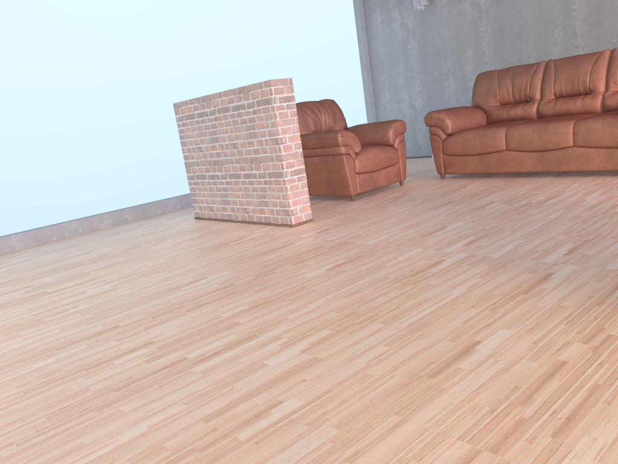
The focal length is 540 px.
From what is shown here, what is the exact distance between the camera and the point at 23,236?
476 centimetres

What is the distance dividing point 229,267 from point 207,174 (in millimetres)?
1775

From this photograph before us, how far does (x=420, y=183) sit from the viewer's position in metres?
5.13

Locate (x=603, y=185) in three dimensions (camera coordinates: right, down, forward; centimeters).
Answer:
(208, -33, 379)

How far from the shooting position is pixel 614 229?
8.86 ft

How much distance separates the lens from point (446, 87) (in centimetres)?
683

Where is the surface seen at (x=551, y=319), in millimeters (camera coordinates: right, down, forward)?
(809, 292, 1782)

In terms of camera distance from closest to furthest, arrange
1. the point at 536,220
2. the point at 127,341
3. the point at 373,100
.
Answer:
the point at 127,341 < the point at 536,220 < the point at 373,100

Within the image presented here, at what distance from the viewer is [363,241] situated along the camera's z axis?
320 cm

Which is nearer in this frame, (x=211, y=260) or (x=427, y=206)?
(x=211, y=260)

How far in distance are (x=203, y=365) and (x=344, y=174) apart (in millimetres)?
3019

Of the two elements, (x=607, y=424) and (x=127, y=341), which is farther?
(x=127, y=341)

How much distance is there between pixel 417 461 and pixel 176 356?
3.43ft

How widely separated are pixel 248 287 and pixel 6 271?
2253 millimetres

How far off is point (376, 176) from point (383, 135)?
44 centimetres

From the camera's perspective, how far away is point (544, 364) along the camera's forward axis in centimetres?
151

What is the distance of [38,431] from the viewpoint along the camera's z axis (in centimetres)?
155

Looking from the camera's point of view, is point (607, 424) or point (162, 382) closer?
point (607, 424)

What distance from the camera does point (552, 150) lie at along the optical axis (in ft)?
14.2

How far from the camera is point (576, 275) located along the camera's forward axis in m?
2.15

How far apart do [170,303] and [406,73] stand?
563 centimetres

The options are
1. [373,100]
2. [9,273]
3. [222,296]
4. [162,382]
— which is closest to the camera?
[162,382]

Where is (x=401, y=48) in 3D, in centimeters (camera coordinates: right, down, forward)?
(124, -246, 718)
